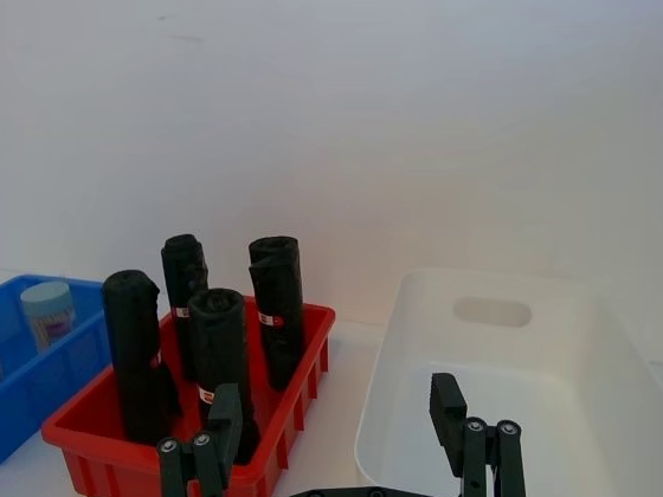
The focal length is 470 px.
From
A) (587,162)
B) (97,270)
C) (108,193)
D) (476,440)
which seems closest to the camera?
(476,440)

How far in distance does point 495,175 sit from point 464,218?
0.06 metres

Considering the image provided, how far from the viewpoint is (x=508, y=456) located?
0.457 feet

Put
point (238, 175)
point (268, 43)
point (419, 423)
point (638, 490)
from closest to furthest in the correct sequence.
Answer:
point (638, 490)
point (419, 423)
point (268, 43)
point (238, 175)

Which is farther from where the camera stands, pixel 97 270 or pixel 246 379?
pixel 97 270

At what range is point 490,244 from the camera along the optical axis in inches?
21.08

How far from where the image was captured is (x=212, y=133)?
0.58m

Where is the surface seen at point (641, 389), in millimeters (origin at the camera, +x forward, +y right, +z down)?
(341, 226, 104)

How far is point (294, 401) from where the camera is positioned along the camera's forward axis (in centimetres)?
37.9

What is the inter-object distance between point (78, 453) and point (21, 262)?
548 millimetres

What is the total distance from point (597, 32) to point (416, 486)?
1.438 ft

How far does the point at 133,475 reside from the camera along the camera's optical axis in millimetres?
340

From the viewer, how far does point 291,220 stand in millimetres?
594

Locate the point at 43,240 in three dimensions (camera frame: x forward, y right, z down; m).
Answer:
(0.722, -0.453, -0.012)

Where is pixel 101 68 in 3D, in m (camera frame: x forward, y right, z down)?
(0.585, -0.293, -0.230)

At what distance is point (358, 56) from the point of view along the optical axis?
0.50 metres

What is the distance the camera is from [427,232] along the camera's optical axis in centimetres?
55.1

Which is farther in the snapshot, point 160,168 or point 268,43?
point 160,168

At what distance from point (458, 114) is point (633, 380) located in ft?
0.97

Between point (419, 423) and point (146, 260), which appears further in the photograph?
point (146, 260)

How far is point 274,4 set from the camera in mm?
503

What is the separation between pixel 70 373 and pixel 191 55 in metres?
0.38

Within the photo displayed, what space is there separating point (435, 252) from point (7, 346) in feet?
1.74
